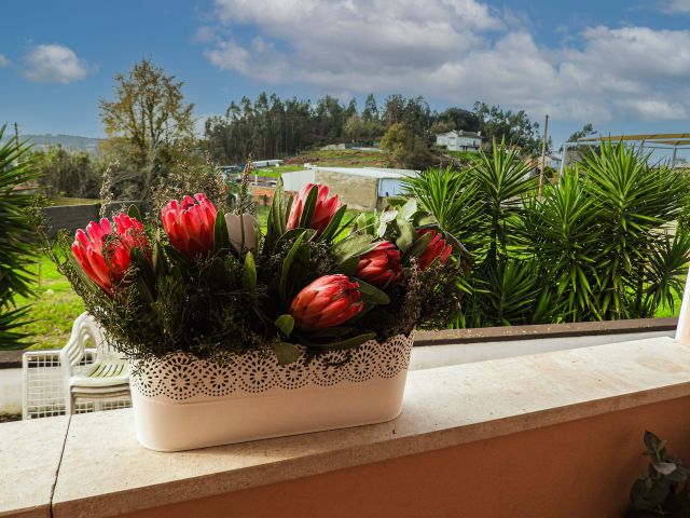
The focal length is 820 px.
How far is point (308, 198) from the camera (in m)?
1.178
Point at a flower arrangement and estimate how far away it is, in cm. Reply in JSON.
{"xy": [264, 276], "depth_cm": 113.9}
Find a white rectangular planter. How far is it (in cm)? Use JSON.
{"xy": [265, 395], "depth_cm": 117.8}
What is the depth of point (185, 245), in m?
1.114
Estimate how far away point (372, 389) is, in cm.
123.6
